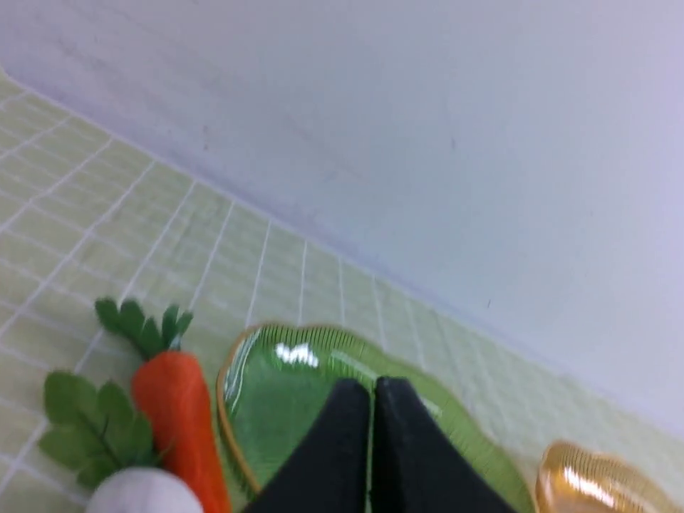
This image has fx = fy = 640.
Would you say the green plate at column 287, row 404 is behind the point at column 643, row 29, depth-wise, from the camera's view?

No.

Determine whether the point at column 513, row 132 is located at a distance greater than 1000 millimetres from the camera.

No.

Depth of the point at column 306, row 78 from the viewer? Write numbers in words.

Seven hundred thirty-seven millimetres.

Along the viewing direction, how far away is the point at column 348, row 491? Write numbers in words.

Seventy-seven millimetres.

